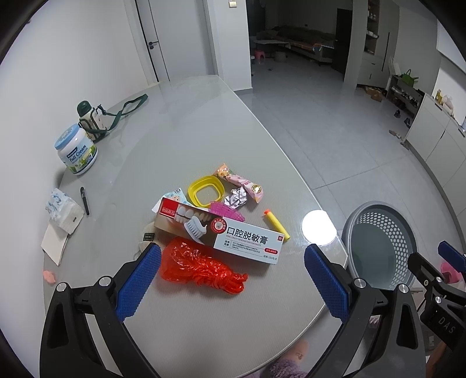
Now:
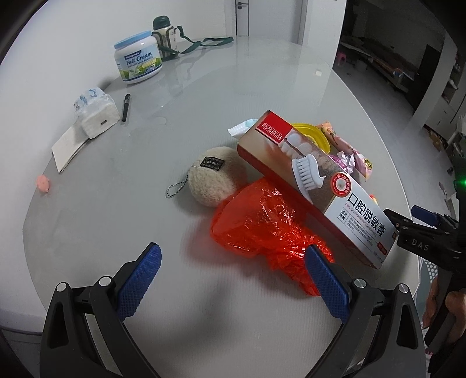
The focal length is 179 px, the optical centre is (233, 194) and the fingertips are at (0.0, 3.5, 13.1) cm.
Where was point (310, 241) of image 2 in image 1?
[210, 264]
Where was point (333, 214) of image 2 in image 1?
[219, 245]
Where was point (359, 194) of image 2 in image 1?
[235, 225]
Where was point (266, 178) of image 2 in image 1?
[175, 238]
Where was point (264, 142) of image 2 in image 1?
[166, 220]
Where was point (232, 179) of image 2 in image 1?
[162, 242]
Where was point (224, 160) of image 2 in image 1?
[154, 232]
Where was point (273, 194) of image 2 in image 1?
[180, 247]
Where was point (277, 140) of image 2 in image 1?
[172, 215]
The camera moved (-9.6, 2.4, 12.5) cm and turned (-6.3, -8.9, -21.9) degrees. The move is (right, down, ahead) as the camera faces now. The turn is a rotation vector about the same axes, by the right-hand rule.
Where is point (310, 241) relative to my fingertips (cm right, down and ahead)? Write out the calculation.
Match in image 1: (210, 264)
Lens distortion: too large to triangulate
Depth ≈ 14.5 cm
Right of the camera ≈ 6.8 cm
Down from the camera ≈ 4.1 cm
From the fingertips = (right, down, depth) − fingertips = (6.8, 4.1, 14.5) − (0.0, 3.5, 13.1) = (6.8, 0.6, 1.4) cm
Between the fingers? no
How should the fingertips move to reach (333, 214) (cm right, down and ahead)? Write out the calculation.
Match in image 1: (219, 245)
Lens distortion: too large to triangulate
Depth ≈ 14.8 cm
Right of the camera ≈ 9.3 cm
Down from the camera ≈ 1.9 cm
From the fingertips = (right, down, depth) − fingertips = (9.3, 1.9, 14.8) − (0.0, 3.5, 13.1) = (9.3, -1.6, 1.7) cm
Between the fingers? no
